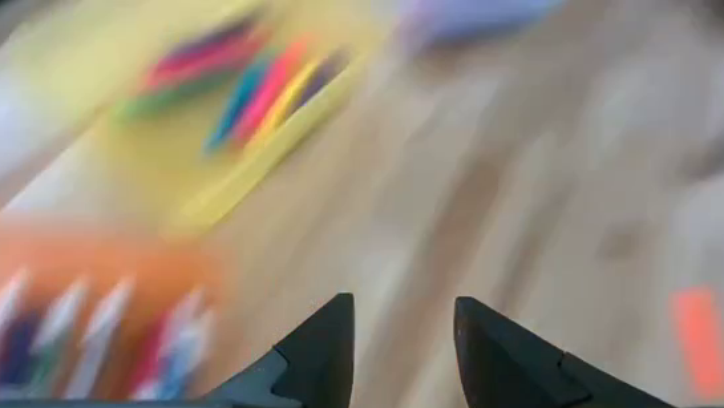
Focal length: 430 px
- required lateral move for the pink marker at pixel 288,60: left
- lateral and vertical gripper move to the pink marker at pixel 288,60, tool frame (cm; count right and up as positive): (-7.3, +7.4)
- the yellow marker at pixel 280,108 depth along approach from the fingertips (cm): 21.6
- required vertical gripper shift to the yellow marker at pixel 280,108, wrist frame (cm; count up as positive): +4.2
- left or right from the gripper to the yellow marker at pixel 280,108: left
